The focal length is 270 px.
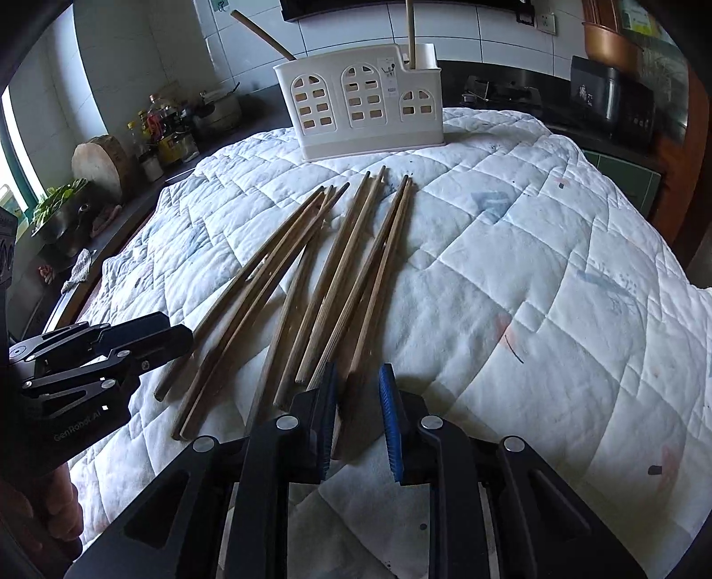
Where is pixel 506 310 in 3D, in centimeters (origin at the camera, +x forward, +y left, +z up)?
(14.1, -8.7, -0.4)

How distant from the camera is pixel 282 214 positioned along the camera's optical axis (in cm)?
24.6

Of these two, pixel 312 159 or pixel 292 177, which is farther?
pixel 312 159

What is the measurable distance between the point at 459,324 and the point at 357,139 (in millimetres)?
272

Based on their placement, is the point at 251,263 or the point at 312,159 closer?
the point at 251,263

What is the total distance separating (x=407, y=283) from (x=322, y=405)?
0.326 feet

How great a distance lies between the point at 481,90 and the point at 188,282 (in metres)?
0.89

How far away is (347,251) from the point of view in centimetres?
18.6

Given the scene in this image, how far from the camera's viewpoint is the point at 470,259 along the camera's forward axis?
17.0 cm

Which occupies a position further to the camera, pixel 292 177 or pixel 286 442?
pixel 292 177

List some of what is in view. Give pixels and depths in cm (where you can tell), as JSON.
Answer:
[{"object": "white quilted mat", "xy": [511, 267], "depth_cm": 16.0}, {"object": "wooden block", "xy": [100, 162]}, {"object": "white utensil caddy", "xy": [360, 103], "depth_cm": 25.9}, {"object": "black appliance", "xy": [612, 103]}]

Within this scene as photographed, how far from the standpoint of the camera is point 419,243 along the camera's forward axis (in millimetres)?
187

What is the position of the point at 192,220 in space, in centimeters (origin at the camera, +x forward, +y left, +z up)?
(30.1, 21.2, 10.8)

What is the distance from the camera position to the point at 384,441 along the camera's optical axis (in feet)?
0.36

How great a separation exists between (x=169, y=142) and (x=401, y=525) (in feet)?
3.37

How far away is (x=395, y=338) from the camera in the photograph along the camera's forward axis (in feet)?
0.47

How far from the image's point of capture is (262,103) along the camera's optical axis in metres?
0.85

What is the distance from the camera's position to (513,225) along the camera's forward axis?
18.5cm
